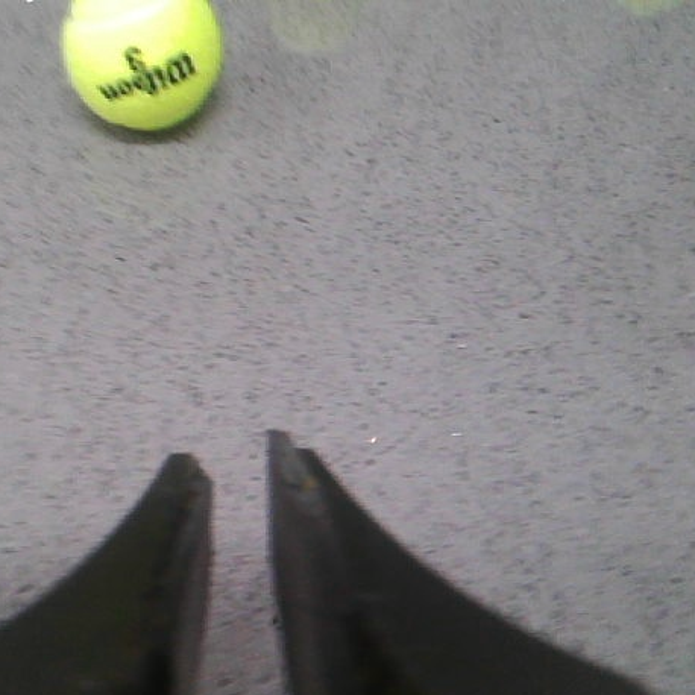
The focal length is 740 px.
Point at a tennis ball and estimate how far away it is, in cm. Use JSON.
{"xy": [143, 59], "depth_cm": 31.3}
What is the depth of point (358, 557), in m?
0.083
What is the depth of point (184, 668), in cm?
8.7
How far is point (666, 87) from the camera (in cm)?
39.7
